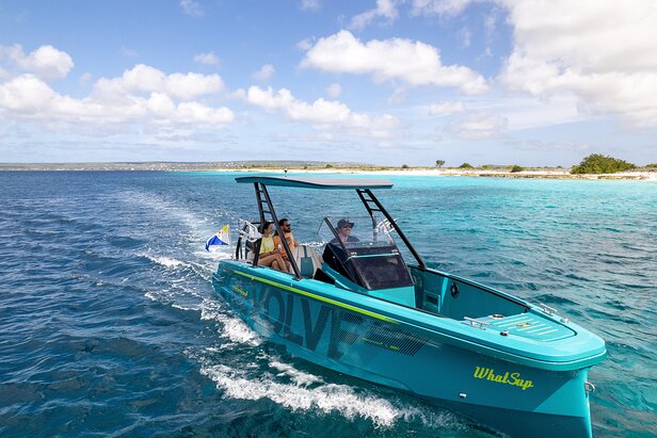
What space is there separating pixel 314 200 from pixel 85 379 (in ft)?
114

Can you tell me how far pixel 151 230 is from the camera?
20064mm

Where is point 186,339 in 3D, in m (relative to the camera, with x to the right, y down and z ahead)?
(-2.63, 2.23, 7.71)

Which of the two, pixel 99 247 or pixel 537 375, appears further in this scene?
pixel 99 247

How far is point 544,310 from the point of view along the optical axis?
5595 mm

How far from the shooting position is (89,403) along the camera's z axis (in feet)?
18.4

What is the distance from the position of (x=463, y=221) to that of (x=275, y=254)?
1836 centimetres

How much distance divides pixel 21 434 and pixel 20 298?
611cm

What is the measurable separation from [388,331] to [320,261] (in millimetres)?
2761

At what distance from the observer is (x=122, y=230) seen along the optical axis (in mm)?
19966

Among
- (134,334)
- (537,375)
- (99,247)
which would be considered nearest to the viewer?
(537,375)

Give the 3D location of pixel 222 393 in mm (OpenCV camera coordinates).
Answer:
(-1491, 2459, 5845)

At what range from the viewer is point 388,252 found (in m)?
6.73

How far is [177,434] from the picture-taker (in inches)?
195

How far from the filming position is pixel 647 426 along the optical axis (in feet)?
16.3

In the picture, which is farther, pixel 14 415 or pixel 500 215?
pixel 500 215

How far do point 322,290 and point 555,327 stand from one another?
2.93 m

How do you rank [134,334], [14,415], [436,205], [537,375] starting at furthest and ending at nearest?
[436,205]
[134,334]
[14,415]
[537,375]

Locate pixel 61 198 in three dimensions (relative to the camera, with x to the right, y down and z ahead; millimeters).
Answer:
(-25891, -1949, 40429)

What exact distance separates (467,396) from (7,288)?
1141cm

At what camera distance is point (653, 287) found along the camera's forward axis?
34.2ft

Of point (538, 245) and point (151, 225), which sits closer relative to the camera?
point (538, 245)

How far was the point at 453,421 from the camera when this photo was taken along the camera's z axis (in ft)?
16.8
